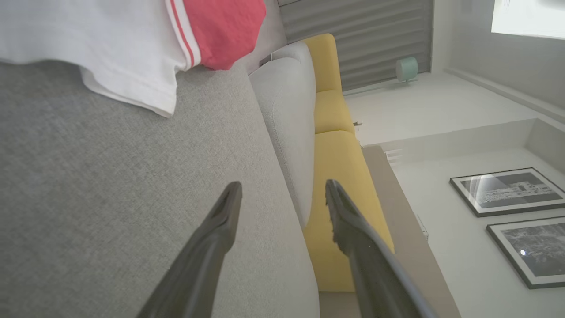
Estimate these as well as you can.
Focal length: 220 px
- Not the pixel distance, the real one: how far is the point at <56, 282> from the point at <435, 152>?
Options: 581cm | 159cm | 245cm | 377cm
- 245cm
- please estimate depth for the point at <378, 92>
Options: 319cm | 165cm
- 319cm
- Distance of the point at <201, 107> from the lens?
Options: 13cm | 21cm | 7cm
- 21cm
- quick q: the point at <291, 17> under 100cm from the cam?
Options: Yes | No
- No
